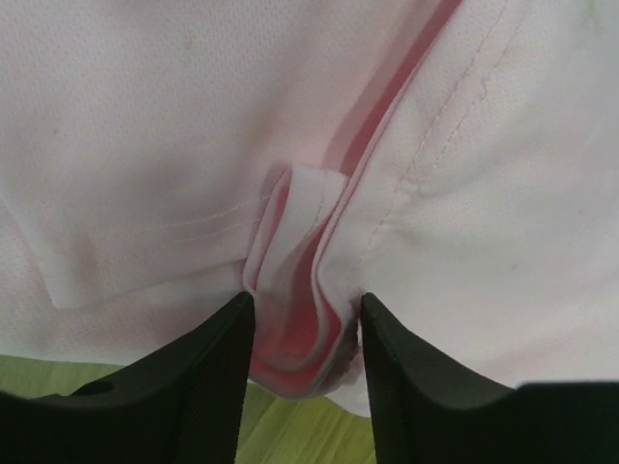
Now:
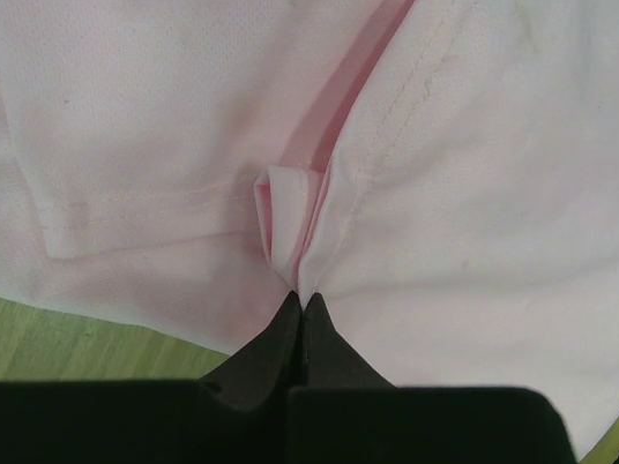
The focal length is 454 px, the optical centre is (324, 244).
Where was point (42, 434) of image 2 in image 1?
on the gripper
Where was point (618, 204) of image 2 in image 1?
out of view
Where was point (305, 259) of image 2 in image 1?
[317, 264]
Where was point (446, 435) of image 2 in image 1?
on the gripper
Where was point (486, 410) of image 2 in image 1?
on the gripper
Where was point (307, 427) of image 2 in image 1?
on the gripper
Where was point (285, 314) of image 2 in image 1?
on the gripper
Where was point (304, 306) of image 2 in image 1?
on the gripper
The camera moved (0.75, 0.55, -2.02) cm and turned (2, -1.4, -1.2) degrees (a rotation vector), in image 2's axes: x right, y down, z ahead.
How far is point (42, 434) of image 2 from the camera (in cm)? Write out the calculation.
Match in image 1: it moves with the camera, so can't triangulate
Estimated depth ≈ 3.1 cm
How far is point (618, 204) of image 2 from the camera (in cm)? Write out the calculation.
Match in image 1: out of view, so can't triangulate
Estimated depth ≈ 18.7 cm
